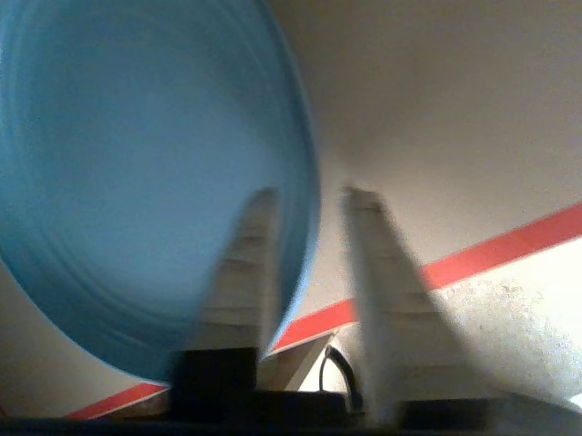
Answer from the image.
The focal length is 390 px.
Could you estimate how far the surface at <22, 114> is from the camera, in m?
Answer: That's 0.189 m.
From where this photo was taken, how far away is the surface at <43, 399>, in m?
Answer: 0.308 m.
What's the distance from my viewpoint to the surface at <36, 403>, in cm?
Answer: Somewhere near 31.7 cm.
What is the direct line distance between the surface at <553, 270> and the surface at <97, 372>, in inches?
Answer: ~23.4 in
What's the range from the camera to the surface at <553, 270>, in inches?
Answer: Its depth is about 22.2 in.
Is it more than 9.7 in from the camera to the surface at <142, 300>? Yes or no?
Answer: no
